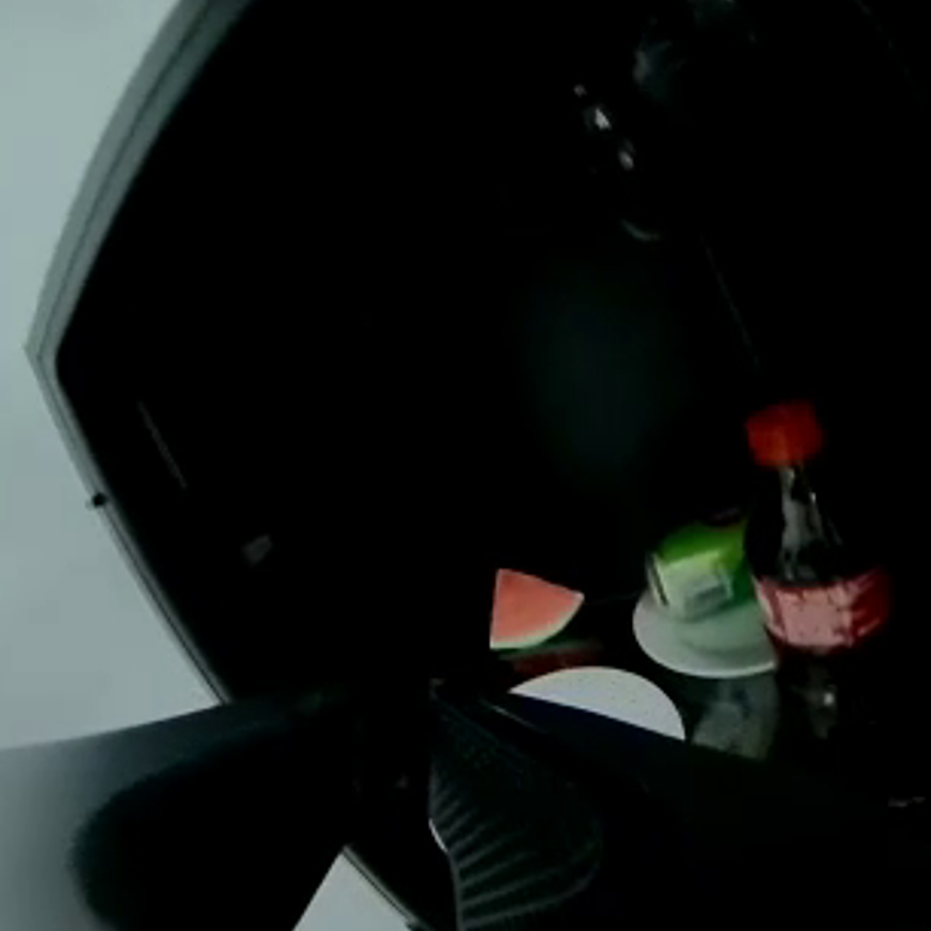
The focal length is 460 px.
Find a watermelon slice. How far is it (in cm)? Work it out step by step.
Pixel: (536, 613)
Edge pixels: (491, 611), (576, 611)
Size in pixels = 576 - 491 = 85 px
Real size ≈ 7.0 cm
Distance from the camera = focal length × real size / size in pixels = 460 × 7.0 / 85 = 37.9 cm
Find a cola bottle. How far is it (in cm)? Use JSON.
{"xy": [810, 567], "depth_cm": 13.4}
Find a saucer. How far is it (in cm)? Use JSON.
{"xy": [713, 640], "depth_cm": 24.0}
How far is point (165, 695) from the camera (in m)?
0.441
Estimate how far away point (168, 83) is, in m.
0.106
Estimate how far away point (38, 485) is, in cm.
41.5
